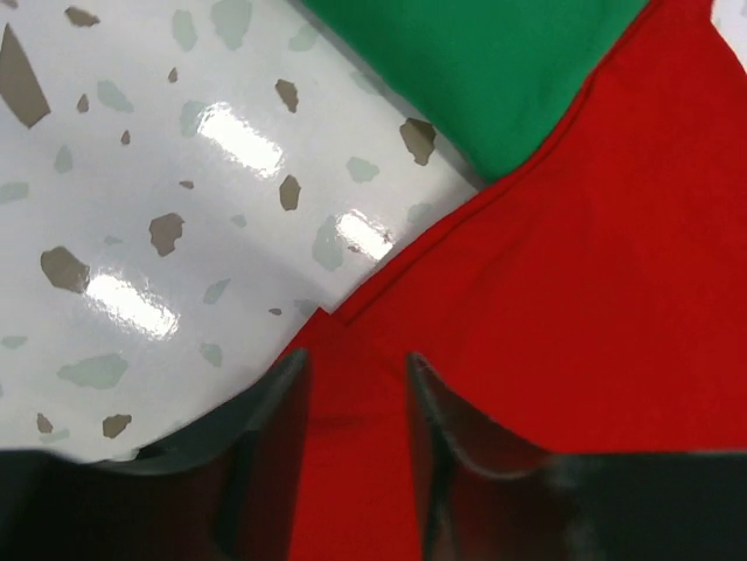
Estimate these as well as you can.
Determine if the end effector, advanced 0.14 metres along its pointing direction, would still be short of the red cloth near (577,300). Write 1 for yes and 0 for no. 0
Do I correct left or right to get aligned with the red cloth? right
